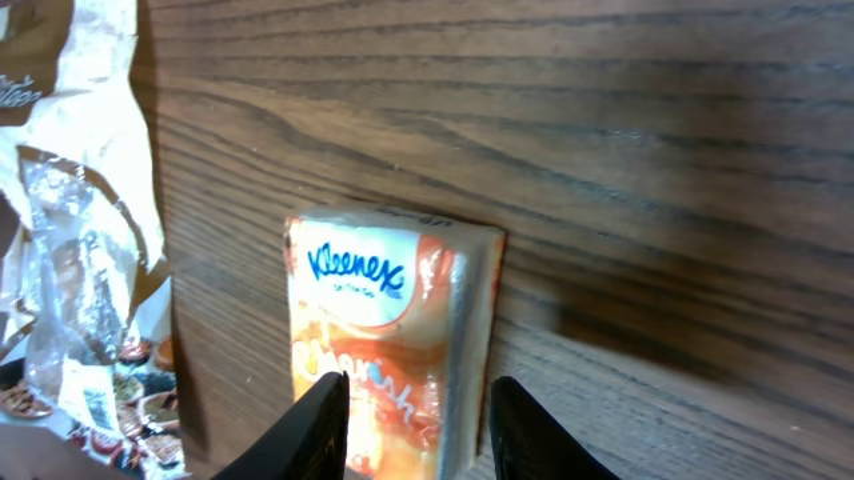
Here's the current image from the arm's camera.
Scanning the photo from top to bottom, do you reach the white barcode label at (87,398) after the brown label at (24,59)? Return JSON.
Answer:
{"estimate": "yes"}
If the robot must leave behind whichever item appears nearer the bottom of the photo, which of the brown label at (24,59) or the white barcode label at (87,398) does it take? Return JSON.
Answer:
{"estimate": "the brown label"}
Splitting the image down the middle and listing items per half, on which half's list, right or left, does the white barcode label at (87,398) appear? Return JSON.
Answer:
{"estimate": "left"}
